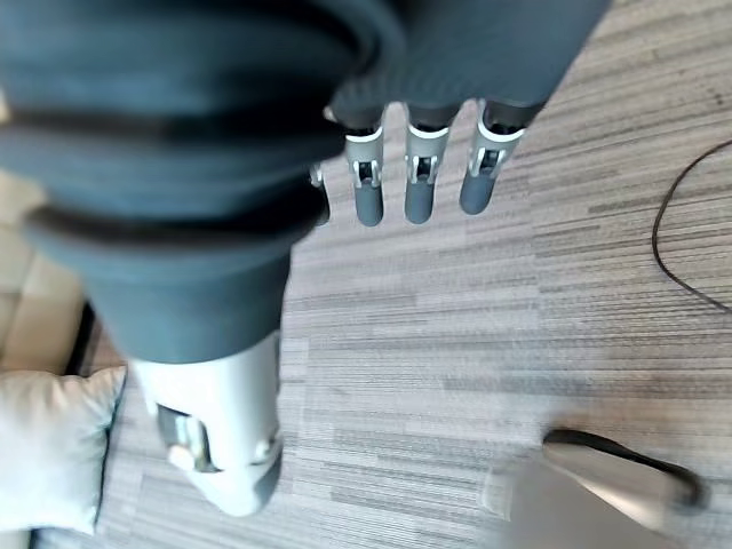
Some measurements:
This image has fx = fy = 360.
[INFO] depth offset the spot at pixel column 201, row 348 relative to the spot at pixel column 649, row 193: -499mm
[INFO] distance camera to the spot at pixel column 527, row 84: 75mm
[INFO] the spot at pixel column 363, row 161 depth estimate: 140mm
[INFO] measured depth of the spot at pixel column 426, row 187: 160mm
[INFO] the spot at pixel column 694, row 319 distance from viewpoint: 502mm
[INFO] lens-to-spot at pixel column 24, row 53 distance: 36mm
